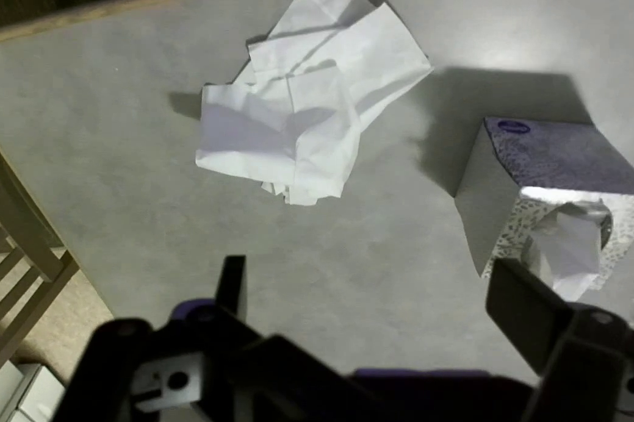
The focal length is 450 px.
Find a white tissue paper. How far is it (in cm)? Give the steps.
Pixel: (562, 258)
Endpoints: (538, 225), (597, 275)
Size in pixels = sqrt((597 - 538)**2 + (275 - 225)**2) = 77 px
Actual size ~ 6.0 cm
Depth = focal length * actual size / size in pixels = 450 * 6.0 / 77 = 35.1 cm
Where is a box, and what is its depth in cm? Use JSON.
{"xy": [543, 165], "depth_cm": 39.6}
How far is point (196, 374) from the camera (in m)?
0.12
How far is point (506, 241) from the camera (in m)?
0.40
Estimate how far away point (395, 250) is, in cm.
60.4
